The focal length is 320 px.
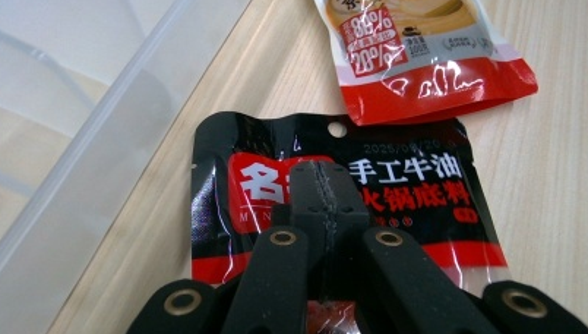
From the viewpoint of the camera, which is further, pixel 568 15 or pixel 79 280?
pixel 568 15

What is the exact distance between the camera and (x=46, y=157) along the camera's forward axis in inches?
4.86

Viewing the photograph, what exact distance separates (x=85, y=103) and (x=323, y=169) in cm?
10.9

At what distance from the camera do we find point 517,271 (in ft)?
0.410

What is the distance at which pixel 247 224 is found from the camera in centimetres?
9.4

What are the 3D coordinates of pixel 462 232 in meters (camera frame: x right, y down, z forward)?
(0.060, 0.023, 0.114)

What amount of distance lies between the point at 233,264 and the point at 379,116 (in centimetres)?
8.2

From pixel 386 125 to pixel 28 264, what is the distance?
0.135 metres

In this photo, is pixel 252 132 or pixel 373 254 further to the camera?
pixel 252 132

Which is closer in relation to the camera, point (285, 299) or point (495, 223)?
point (285, 299)

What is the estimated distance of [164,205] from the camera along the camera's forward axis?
12.1cm

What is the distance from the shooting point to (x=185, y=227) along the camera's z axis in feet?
0.390

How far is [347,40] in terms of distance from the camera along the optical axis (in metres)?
0.143

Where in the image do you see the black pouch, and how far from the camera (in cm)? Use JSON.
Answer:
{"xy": [400, 185], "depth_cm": 12.1}

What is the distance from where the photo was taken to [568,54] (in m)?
0.167

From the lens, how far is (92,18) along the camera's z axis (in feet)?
0.490

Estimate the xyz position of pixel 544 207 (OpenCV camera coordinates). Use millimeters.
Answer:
(106, 17, 136)
